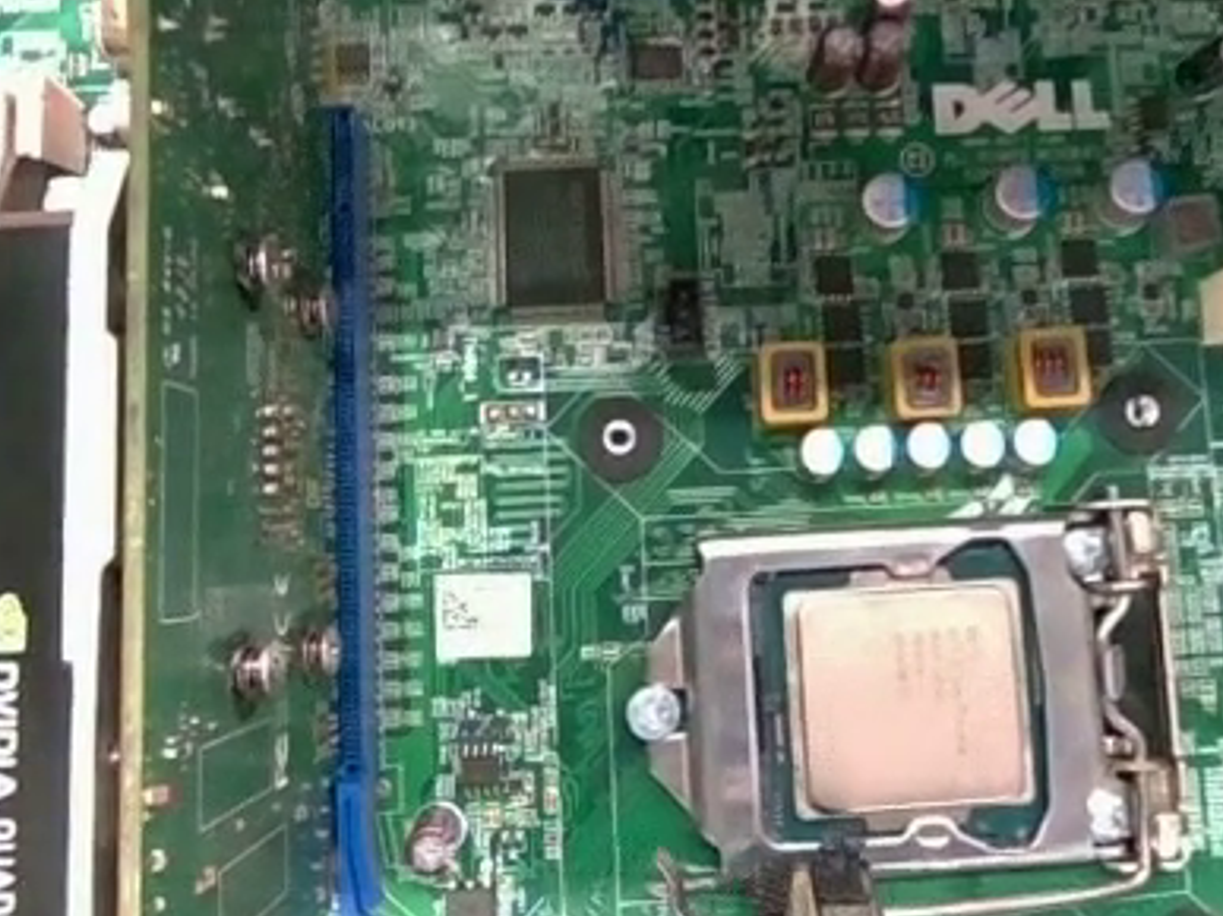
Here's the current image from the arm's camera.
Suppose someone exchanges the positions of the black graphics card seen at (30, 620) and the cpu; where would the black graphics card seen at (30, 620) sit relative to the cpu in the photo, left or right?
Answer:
right
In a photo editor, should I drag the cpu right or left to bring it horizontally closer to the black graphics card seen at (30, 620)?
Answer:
left
